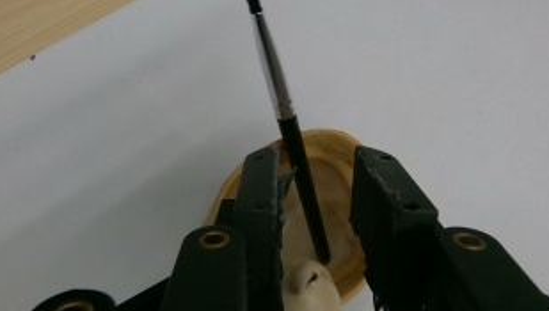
1. How far away from the viewer does the point at (x=359, y=2) sit in cm?
About 28.1 centimeters
2. Please tell me the depth of the point at (x=201, y=80) as seen from the camera. [cm]
About 24.2 centimeters
3. What's the camera's distance to the point at (x=542, y=128) in cm?
About 27.0 centimeters
4. Depth ordering question: the point at (x=105, y=125) in front of the point at (x=455, y=306) relative to the camera? (yes/no)
No
5. Please estimate how far the point at (x=359, y=2) lies from the point at (x=455, y=306). [cm]
About 26.0 centimeters
